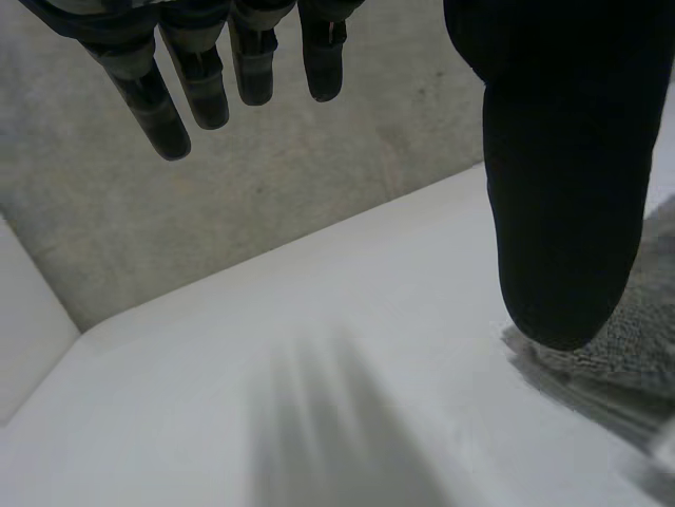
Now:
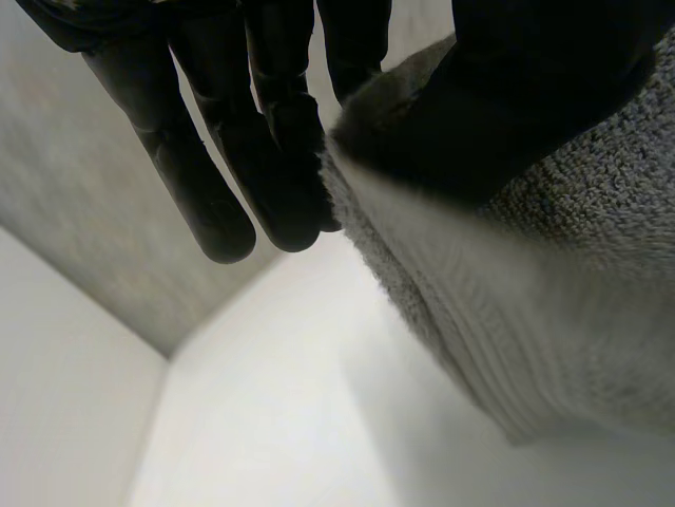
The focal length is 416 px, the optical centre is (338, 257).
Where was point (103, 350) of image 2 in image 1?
[12, 301]
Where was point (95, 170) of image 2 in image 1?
[74, 121]
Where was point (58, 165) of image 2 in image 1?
[38, 103]
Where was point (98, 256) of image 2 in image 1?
[45, 205]
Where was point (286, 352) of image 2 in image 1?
[197, 359]
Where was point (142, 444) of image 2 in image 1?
[13, 412]
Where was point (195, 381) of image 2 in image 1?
[97, 363]
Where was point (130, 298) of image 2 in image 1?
[63, 258]
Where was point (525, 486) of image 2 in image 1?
out of view
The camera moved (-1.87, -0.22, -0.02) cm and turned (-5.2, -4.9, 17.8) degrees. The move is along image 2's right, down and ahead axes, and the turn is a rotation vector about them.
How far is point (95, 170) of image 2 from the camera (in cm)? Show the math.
In image 1: (74, 121)
Lens distortion: small
With the camera's turn undone = (74, 121) rotated by (5.2, 4.9, -17.8) degrees = (82, 168)
Shift in x = 82 - 95 = -13 px
Pixels from centre = 82 - 338 = -256 px
Depth = (focal length * move right - pixels from centre * move ahead) / shift = (416 * (-1.87) - (-256) * (-0.02)) / (-13) = (-777.92 - 5.12) / (-13) = -783.04 / (-13) = 60.2 cm
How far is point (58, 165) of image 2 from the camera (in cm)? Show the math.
In image 1: (38, 103)
Lens distortion: small
With the camera's turn undone = (38, 103) rotated by (5.2, 4.9, -17.8) degrees = (45, 162)
Shift in x = 45 - 58 = -13 px
Pixels from centre = 45 - 338 = -293 px
Depth = (focal length * move right - pixels from centre * move ahead) / shift = (416 * (-1.87) - (-293) * (-0.02)) / (-13) = (-777.92 - 5.86) / (-13) = -783.78 / (-13) = 60.3 cm
